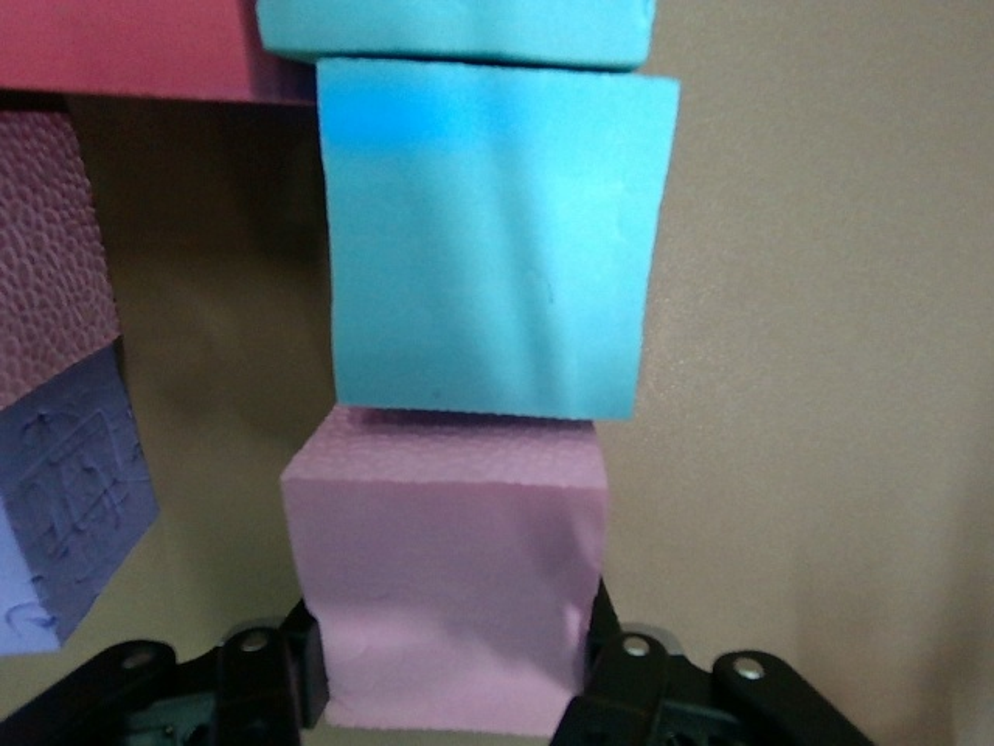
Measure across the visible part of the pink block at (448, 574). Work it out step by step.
Real span ≈ 5.8 cm
Opposite edges: (295, 563), (597, 585)
Span in the image = √((597 - 295)² + (585 - 563)²) = 303 px
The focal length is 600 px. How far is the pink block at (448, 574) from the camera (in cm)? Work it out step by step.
Distance from the camera = focal length × real span / span in the image = 600 × 5.8 / 303 = 11.5 cm
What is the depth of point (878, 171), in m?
0.153
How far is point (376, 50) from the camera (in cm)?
9.3
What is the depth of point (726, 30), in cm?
14.1
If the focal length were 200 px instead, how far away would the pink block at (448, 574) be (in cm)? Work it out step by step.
Distance from the camera = focal length × real span / span in the image = 200 × 5.8 / 303 = 3.8 cm
